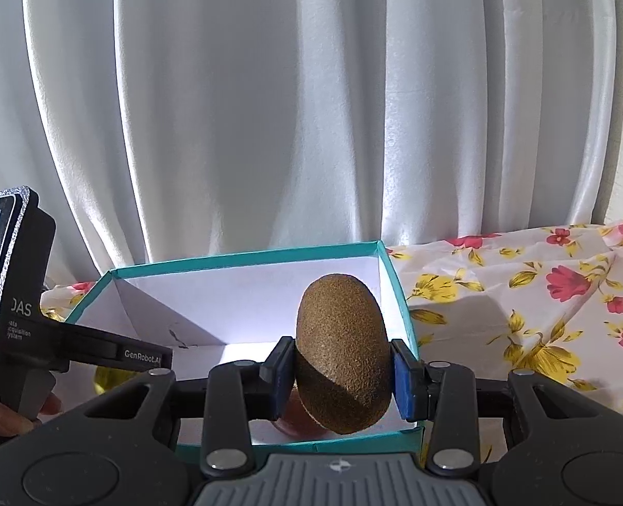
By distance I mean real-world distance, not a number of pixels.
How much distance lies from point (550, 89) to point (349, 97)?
30.8cm

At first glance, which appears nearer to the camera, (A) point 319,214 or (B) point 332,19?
(B) point 332,19

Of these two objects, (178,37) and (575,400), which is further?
(178,37)

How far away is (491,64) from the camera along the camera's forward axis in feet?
1.385

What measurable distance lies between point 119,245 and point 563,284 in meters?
0.611

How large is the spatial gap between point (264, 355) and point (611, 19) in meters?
0.659

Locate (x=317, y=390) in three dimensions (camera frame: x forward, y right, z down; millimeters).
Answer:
(114, 1, 43)

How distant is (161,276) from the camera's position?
1.222 feet

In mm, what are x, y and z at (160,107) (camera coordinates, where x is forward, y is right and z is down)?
(431, -192, -181)

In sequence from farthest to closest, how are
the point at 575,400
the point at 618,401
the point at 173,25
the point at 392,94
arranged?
the point at 392,94, the point at 173,25, the point at 618,401, the point at 575,400

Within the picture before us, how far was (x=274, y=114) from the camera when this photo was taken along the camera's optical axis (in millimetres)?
472

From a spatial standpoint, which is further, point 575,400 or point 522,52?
point 522,52

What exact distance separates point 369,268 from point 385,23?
0.310 meters

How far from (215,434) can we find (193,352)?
36.6 centimetres

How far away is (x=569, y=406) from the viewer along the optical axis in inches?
2.54

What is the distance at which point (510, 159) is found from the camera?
489 millimetres

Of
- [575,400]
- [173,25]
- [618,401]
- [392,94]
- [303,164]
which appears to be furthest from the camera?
[303,164]

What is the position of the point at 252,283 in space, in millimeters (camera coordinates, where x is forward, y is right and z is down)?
(370, -58, 30)

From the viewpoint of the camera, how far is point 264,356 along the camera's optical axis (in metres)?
0.387

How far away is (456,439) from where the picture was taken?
0.195 feet

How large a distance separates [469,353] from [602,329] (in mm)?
165

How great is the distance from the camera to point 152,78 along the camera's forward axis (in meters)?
0.408

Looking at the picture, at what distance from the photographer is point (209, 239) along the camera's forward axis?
1.770ft
